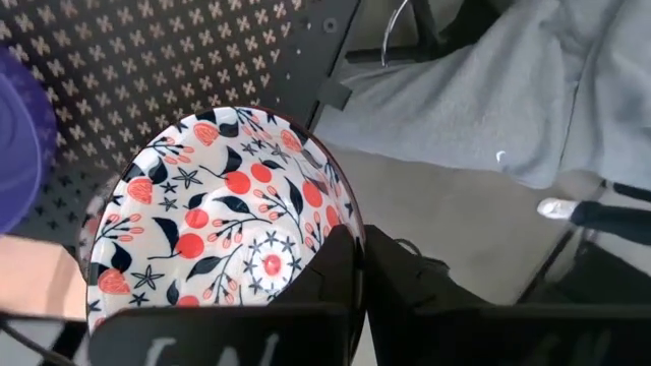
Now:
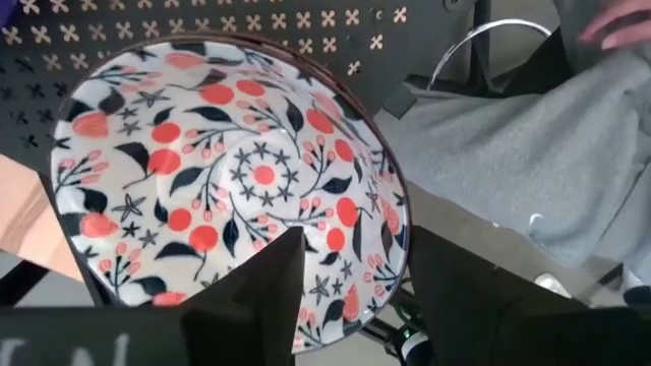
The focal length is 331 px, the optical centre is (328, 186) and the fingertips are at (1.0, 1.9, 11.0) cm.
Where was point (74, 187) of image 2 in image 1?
[111, 241]
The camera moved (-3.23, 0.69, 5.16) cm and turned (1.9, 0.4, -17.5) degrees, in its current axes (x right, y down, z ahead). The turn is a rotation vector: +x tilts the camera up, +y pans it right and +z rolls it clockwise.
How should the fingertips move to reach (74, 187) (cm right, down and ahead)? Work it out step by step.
Match in image 1: (111, 241)
Lens distortion: too large to triangulate
Depth by eye ~ 12.2 cm
Right of the camera ~ -9.5 cm
Down from the camera ~ 0.1 cm
Offset = (right, down, depth) - fingertips = (-9.5, 0.1, 12.2) - (1.0, 1.9, 11.0) = (-10.5, -1.8, 1.2) cm
Between the fingers? no
